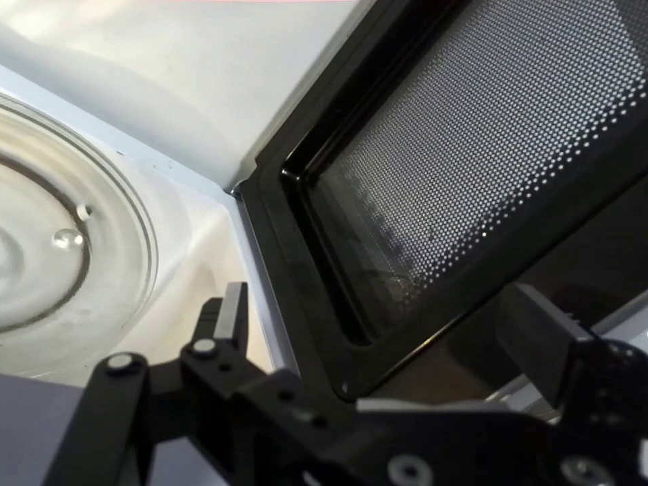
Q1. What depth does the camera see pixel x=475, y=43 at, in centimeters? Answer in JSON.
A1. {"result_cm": 25.0}

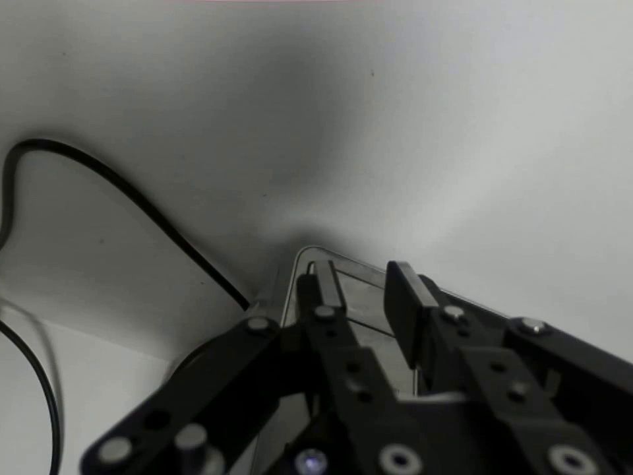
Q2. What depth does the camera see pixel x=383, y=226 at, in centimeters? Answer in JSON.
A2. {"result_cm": 26.1}

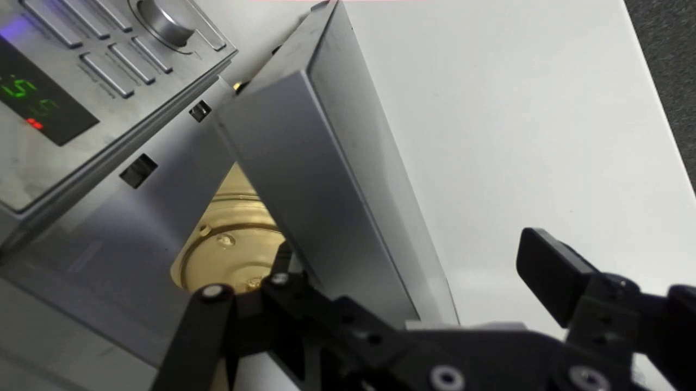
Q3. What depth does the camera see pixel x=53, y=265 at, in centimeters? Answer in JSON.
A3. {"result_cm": 13.2}

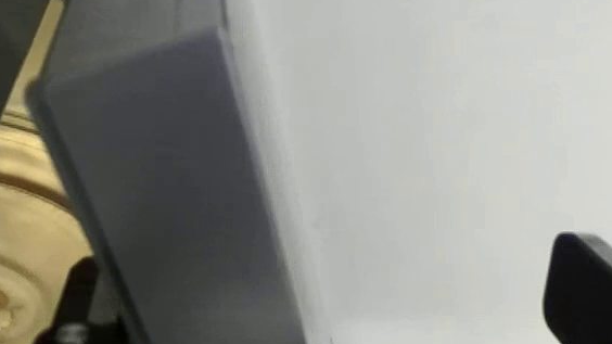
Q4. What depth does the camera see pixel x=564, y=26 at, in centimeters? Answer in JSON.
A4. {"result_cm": 38.3}

